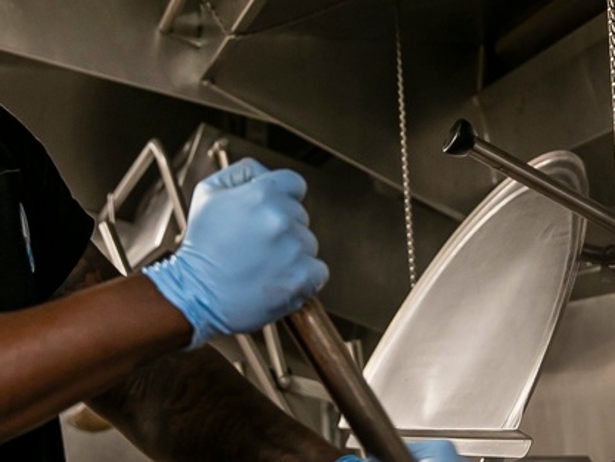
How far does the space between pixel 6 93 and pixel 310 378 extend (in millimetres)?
1230

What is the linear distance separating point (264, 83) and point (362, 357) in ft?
2.51

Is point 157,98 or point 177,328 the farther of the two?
point 157,98

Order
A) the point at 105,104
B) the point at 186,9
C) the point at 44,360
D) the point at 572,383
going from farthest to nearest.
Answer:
the point at 105,104, the point at 186,9, the point at 572,383, the point at 44,360

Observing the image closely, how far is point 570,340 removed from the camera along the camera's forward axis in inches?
94.8

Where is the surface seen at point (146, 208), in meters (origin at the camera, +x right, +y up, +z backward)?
(-0.41, 0.06, -3.19)

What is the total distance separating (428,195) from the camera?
259 cm

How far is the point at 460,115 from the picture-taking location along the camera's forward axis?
8.36 ft

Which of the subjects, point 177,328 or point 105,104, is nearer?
point 177,328

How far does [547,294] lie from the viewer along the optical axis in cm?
186

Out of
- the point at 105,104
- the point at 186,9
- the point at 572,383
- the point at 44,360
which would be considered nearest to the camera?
the point at 44,360

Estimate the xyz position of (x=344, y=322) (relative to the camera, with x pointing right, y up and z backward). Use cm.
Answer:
(9, -23, -319)

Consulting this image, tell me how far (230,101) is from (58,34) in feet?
1.44

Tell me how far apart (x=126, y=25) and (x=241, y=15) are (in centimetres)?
60

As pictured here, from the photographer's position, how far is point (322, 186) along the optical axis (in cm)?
301

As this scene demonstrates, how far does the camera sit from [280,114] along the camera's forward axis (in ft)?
8.58

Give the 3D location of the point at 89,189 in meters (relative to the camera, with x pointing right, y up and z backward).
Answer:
(-0.60, 0.11, -3.43)

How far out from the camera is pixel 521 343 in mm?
1856

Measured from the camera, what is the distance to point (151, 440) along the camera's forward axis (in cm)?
127

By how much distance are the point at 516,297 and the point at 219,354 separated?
73cm

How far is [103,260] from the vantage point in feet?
4.41

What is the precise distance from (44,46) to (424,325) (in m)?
1.28

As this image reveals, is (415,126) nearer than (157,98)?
Yes
